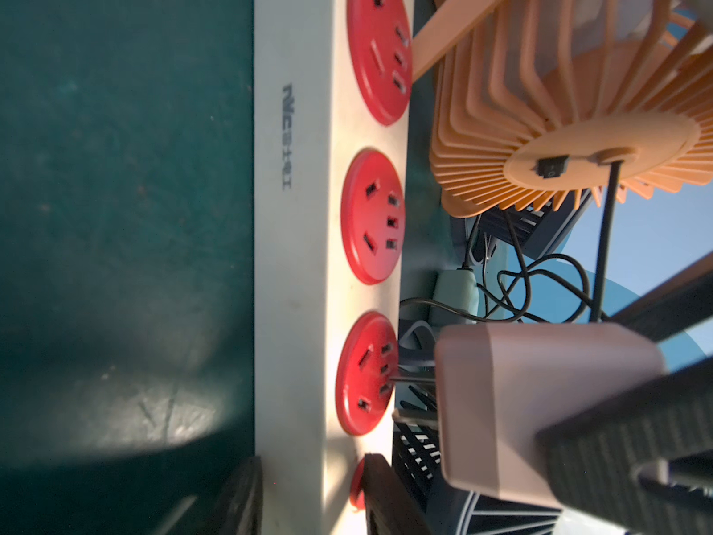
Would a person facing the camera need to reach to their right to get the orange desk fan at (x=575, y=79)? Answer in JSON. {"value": "no"}
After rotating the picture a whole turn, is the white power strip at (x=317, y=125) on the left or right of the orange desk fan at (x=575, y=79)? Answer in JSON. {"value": "left"}
